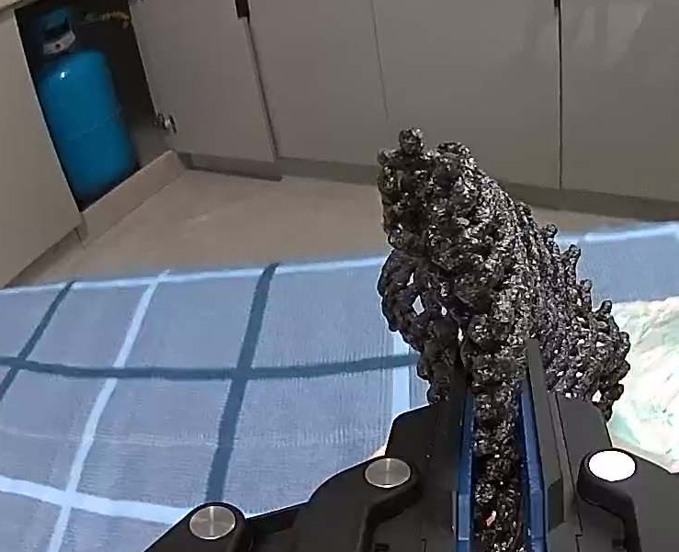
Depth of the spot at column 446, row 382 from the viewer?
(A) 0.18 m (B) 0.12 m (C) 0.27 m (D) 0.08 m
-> B
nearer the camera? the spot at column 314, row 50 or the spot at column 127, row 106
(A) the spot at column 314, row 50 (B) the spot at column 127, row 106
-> A
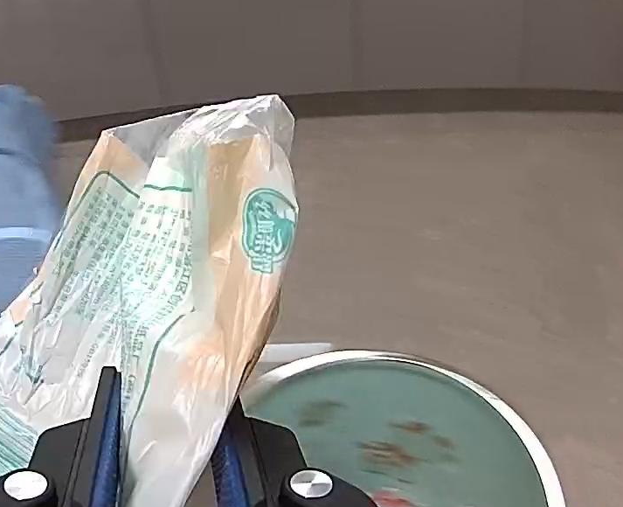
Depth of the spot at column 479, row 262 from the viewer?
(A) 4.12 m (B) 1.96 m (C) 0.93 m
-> C
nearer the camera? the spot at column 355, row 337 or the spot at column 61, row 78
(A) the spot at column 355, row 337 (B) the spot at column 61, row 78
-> A
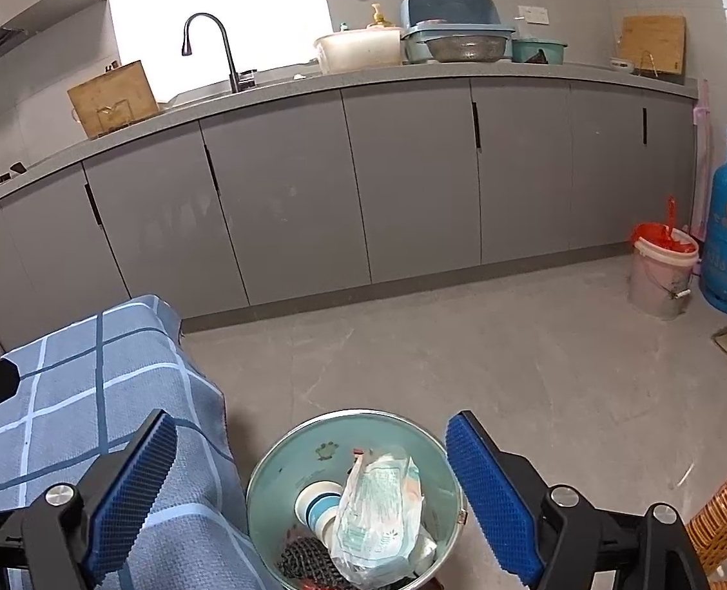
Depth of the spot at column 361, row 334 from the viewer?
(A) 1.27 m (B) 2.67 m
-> A
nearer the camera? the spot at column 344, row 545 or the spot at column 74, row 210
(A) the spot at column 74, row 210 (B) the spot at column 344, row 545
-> B
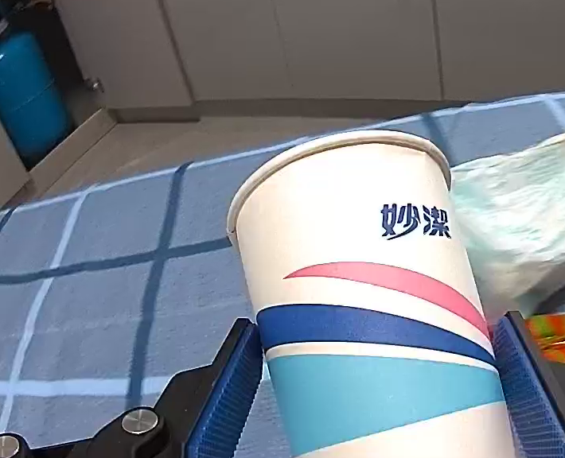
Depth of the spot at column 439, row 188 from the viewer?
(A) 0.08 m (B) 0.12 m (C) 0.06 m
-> B
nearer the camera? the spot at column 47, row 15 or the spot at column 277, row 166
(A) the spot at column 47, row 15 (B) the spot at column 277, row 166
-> B
